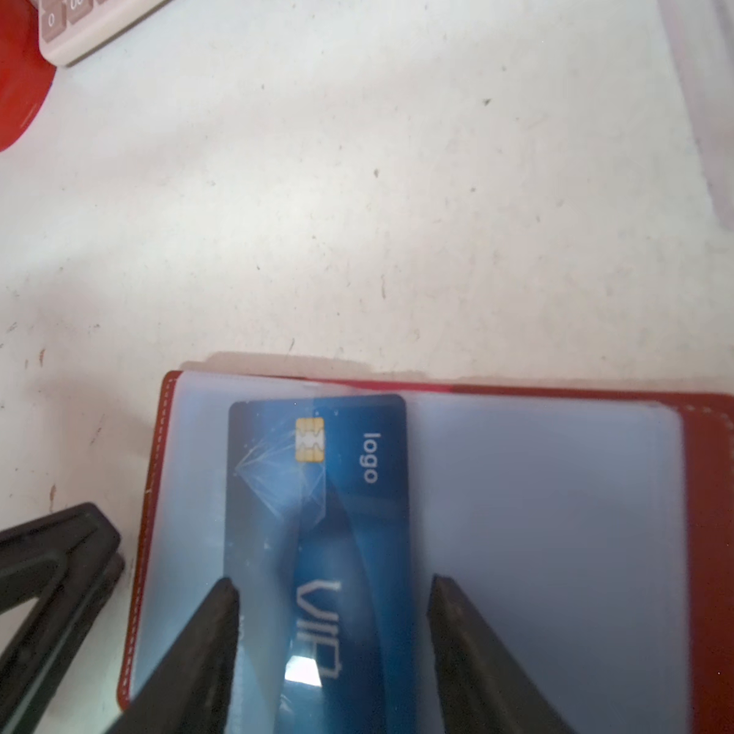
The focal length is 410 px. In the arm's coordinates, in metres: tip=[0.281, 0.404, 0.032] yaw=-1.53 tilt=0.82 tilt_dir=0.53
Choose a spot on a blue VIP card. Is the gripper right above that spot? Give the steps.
Blue VIP card: pixel (318, 495)
Spot straight below the gripper: (345, 595)
Gap right in the picture ≈ -0.007 m
Gap up in the picture ≈ 0.021 m
Picture right, in the arm's axes = (cos(yaw), sin(yaw)) = (cos(-1.53), sin(-1.53)) = (0.041, -0.999)
Picture up, in the arm's axes = (-sin(yaw), cos(yaw)) = (0.999, 0.041)
Move = gap right · picture right + gap up · picture up = -0.007 · (0.041, -0.999) + 0.021 · (0.999, 0.041) = (0.021, 0.008) m
Target = tip + move = (0.281, 0.404) + (0.021, 0.008) = (0.302, 0.412) m
Distance to move = √(0.021² + 0.008²) = 0.022 m
Lined up (within 0.02 m)? 0.022 ≥ 0.02, so no
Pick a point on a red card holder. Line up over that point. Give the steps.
Red card holder: pixel (718, 507)
Spot straight below the gripper: (345, 595)
Gap right in the picture ≈ 0.076 m
Gap up in the picture ≈ 0.021 m
Picture right, in the arm's axes = (cos(yaw), sin(yaw)) = (cos(-1.53), sin(-1.53)) = (0.041, -0.999)
Picture up, in the arm's axes = (-sin(yaw), cos(yaw)) = (0.999, 0.041)
Move = gap right · picture right + gap up · picture up = 0.076 · (0.041, -0.999) + 0.021 · (0.999, 0.041) = (0.024, -0.075) m
Target = tip + move = (0.281, 0.404) + (0.024, -0.075) = (0.305, 0.329) m
Distance to move = √(0.024² + (-0.075)²) = 0.079 m
Lined up before moving (within 0.02 m)? 0.079 ≥ 0.02, so no
